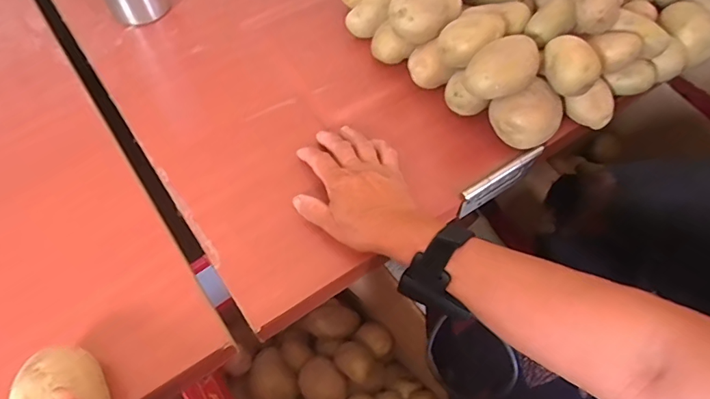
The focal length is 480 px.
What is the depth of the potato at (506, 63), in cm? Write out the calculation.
Opposite edges: (463, 70), (538, 70)
Physical size: about 7.0 cm
Size in pixels = 538 - 463 = 75 px
Depth = focal length * physical size / size in pixels = 480 * 7.0 / 75 = 44.8 cm
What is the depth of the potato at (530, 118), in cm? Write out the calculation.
Opposite edges: (495, 133), (561, 99)
Physical size: about 7.4 cm
Size in pixels = sqrt((561 - 495)^2 + (133 - 99)^2) = 74 px
Depth = focal length * physical size / size in pixels = 480 * 7.4 / 74 = 48.0 cm
